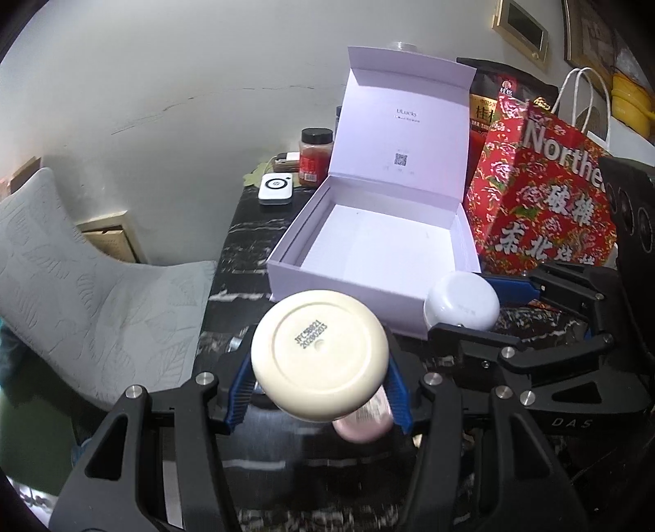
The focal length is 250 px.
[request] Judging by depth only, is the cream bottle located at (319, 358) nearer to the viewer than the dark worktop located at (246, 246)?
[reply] Yes
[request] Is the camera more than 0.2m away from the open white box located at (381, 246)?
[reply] Yes
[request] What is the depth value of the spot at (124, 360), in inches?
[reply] 17.7
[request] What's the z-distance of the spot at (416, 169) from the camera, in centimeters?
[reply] 35.7
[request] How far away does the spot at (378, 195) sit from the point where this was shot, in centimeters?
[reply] 38.8
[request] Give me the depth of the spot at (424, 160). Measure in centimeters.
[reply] 35.2
